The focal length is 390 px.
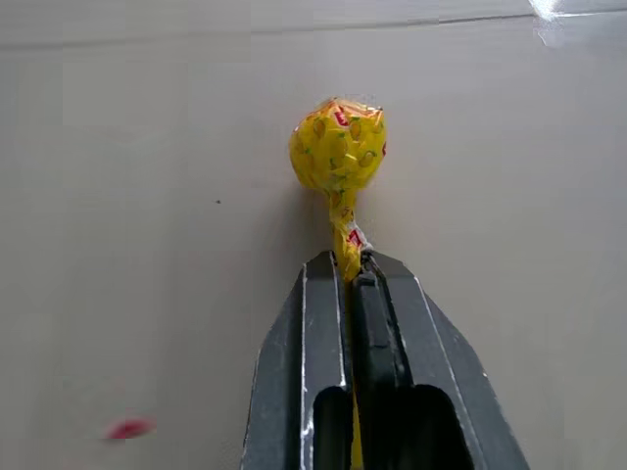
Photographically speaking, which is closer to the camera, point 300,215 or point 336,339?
point 336,339

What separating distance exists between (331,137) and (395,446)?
0.07m

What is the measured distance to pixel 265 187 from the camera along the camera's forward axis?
0.422 ft

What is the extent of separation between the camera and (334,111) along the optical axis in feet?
0.34

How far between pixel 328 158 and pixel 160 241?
5.9cm

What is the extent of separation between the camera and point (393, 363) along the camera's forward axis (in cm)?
6.3

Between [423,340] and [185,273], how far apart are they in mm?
76

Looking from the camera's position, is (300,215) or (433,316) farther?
(300,215)

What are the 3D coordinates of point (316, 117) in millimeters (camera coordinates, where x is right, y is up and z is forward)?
(2, 32, 106)

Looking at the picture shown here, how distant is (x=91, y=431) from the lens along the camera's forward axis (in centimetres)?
9.6

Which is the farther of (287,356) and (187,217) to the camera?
(187,217)

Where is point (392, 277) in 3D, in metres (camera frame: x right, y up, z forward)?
(0.016, -0.008, 0.077)

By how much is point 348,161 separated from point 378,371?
0.190ft

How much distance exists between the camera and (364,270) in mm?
89

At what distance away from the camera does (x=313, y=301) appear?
2.83 inches

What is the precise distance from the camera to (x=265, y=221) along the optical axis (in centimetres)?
12.4

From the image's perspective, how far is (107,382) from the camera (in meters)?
0.10

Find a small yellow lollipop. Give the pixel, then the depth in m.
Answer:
(337, 147), 0.102 m
